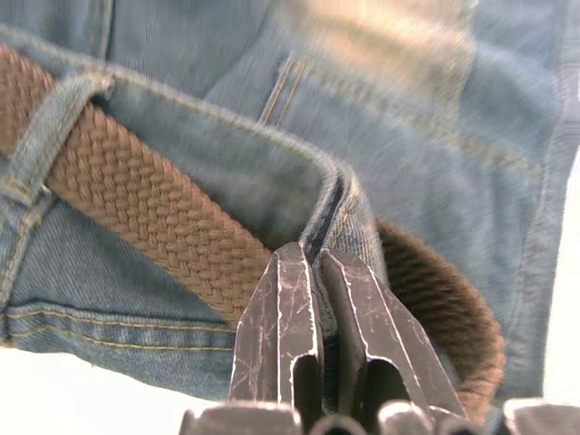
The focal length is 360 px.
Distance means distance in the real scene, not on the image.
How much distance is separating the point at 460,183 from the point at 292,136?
8.4cm

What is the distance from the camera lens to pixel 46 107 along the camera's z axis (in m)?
0.110

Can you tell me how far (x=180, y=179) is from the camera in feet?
0.361

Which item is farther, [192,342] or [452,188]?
[452,188]

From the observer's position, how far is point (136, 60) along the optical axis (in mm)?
135

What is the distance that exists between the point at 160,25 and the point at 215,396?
0.136 m

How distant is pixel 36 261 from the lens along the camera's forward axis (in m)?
0.113

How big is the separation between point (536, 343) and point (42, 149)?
0.183 metres

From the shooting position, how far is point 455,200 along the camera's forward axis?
0.153 meters

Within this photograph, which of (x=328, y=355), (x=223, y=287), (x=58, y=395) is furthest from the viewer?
(x=58, y=395)

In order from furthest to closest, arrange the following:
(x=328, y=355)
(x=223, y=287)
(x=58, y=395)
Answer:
(x=58, y=395) > (x=223, y=287) > (x=328, y=355)

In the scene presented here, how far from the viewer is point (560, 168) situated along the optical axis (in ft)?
0.553

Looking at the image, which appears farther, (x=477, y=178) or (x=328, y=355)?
(x=477, y=178)

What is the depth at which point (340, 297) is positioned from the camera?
0.071 m

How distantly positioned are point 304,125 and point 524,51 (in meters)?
0.124

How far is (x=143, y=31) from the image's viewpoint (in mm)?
136

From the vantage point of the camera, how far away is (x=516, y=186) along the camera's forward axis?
0.147 m

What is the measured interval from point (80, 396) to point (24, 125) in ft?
0.325

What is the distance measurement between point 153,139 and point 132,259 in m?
0.041

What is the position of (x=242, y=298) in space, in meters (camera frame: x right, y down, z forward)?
(-0.014, 0.023, 0.102)

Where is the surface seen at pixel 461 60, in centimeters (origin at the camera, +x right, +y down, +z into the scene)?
(9.1, -8.4, 18.7)

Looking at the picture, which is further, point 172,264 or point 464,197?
point 464,197

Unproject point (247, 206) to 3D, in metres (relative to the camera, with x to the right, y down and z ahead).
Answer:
(-0.014, -0.004, 0.117)
